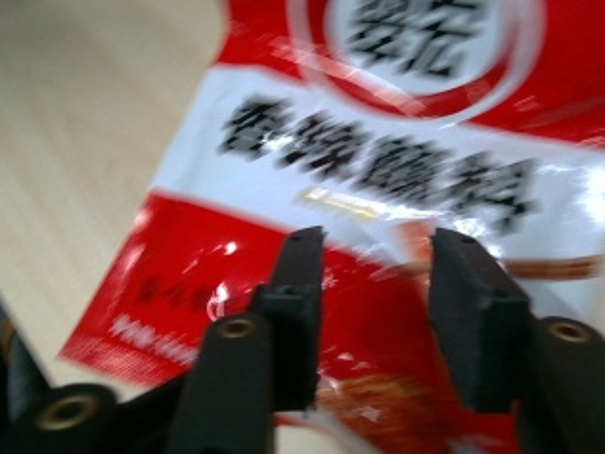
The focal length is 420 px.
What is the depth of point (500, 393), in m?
0.073
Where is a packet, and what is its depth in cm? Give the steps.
Position in the image: (395, 119)
Edge pixels: (188, 115), (603, 256)
Size in pixels = sqrt((603 - 188)^2 + (256 - 115)^2) = 438 px
Real size ≈ 16.4 cm
Depth = focal length * real size / size in pixels = 420 * 16.4 / 438 = 15.7 cm
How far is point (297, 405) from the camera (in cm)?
7.3
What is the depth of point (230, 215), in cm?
14.6
